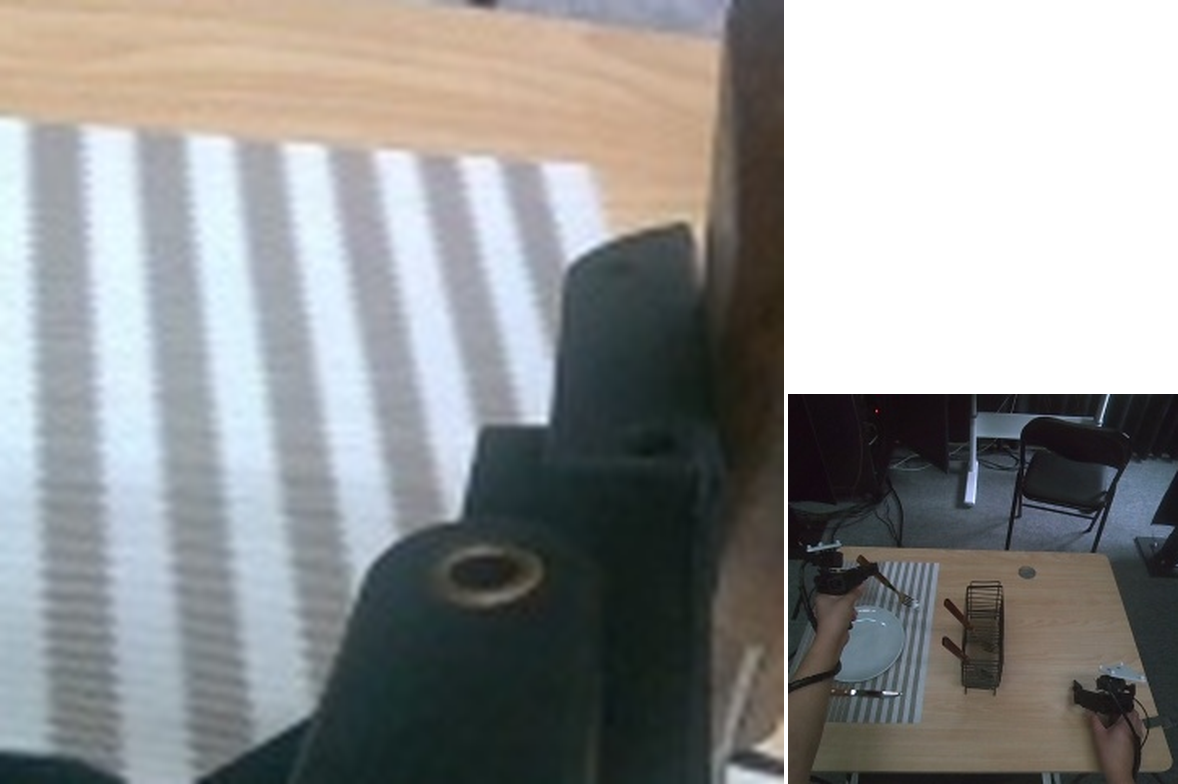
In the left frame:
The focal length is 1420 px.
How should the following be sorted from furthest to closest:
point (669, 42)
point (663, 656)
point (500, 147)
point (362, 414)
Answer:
point (669, 42) → point (500, 147) → point (362, 414) → point (663, 656)

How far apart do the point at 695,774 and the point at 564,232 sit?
28.6cm

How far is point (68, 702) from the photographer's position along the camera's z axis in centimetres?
26.1

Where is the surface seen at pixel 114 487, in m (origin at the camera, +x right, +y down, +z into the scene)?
(-0.051, 0.018, 0.286)

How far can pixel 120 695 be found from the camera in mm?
263

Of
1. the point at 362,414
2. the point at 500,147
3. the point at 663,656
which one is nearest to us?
the point at 663,656

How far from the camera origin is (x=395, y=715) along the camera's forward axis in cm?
6.4

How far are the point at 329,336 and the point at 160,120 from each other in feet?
0.23

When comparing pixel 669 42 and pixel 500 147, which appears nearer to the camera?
pixel 500 147

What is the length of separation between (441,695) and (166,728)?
206 mm

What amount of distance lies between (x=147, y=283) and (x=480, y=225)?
8.4 centimetres

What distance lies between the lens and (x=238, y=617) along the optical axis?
0.28m

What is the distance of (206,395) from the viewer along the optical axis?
0.993ft

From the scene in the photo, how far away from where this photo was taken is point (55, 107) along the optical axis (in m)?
0.34

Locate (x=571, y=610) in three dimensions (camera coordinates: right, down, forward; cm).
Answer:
(0.9, 1.1, 7.0)

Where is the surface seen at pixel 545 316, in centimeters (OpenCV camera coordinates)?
(3.8, -1.8, 34.1)

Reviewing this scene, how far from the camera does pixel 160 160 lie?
0.33 m

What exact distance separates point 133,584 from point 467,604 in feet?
0.70

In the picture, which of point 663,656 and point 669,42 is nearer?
point 663,656

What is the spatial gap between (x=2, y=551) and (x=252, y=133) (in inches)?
4.87

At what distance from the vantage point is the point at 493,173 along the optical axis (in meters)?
0.36

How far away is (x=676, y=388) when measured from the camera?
0.09 meters
